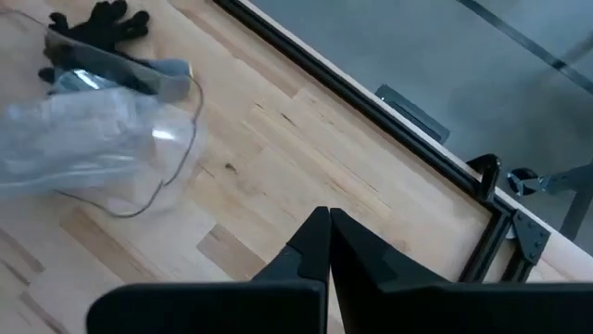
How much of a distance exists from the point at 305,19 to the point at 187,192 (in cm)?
138.5

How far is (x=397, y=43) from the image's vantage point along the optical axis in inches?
61.93

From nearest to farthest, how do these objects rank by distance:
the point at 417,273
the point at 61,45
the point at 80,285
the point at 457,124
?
1. the point at 417,273
2. the point at 80,285
3. the point at 61,45
4. the point at 457,124

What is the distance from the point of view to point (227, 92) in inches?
18.69

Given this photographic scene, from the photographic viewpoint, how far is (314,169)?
18.07 inches

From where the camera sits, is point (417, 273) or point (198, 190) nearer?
point (417, 273)

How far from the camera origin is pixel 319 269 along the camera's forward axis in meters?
0.063

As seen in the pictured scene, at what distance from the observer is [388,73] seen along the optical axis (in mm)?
1510

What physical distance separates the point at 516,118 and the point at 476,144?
0.305 metres

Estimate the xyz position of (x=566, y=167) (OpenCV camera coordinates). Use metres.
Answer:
(1.330, -0.005, 1.490)

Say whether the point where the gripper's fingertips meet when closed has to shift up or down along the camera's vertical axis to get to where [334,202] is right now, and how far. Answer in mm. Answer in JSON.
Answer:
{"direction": "down", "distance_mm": 33}

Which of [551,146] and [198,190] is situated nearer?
[198,190]

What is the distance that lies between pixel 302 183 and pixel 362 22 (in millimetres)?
1419

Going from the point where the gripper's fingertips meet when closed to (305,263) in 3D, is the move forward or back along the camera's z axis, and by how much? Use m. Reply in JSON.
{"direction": "back", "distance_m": 0.044}

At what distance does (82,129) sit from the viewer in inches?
15.57

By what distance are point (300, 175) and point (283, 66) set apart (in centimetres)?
19.0

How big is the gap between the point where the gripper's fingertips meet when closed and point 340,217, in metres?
0.014

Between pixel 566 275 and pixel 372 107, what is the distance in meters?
0.395

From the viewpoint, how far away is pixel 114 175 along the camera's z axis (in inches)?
16.49

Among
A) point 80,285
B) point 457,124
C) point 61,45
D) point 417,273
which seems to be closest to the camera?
point 417,273

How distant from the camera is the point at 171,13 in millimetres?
500

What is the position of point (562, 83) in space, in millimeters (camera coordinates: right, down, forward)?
(1449, -470, 1648)

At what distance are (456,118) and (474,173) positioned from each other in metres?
1.152

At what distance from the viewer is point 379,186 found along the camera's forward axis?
0.465 meters

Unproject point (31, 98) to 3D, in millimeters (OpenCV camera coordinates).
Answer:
(-395, -102, 433)

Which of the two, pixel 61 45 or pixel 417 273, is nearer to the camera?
pixel 417 273

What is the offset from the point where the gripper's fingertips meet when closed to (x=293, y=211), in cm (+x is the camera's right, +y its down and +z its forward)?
(-2.3, 4.4, 32.9)
